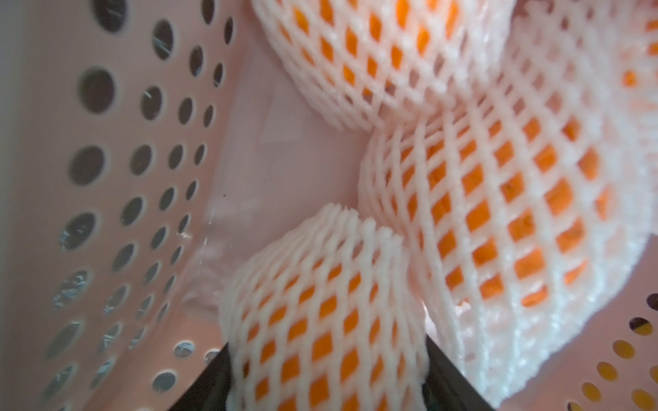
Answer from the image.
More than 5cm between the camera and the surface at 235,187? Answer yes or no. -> Yes
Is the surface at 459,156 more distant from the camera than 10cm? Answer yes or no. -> No
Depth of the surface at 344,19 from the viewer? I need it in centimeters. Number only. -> 6.0
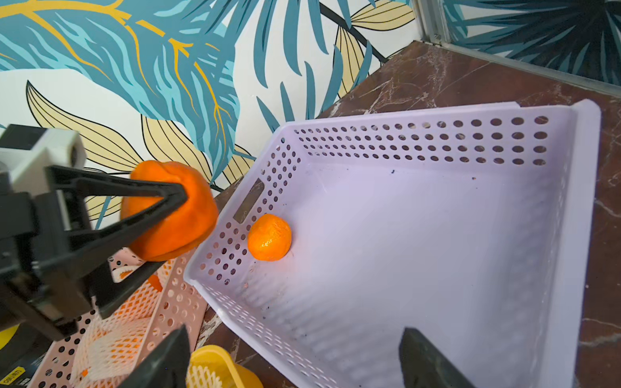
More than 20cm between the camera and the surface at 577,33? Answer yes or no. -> Yes
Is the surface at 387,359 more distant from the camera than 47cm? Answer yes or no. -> No
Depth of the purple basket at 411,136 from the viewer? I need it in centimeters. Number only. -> 30.9
